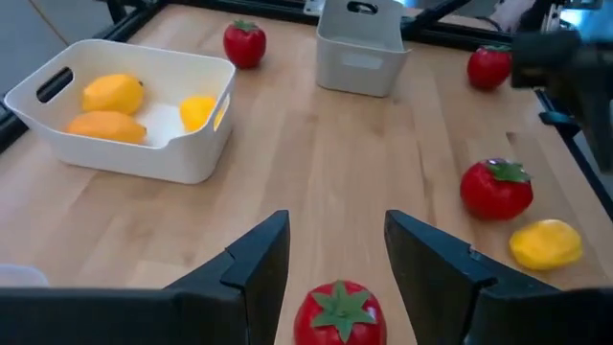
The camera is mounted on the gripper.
**Question:** With the red tomato near (339, 317) fixed, is moving the gripper to the right what it would take to align them?
**Answer:** Yes

**Question:** For lining up with the yellow fruit near (546, 242), which lateral direction is correct for the gripper?
**Answer:** right

**Question:** Can you tell me if the white basket near (175, 157) is right or left of the yellow fruit near (546, 242) in this shot?
**Answer:** left

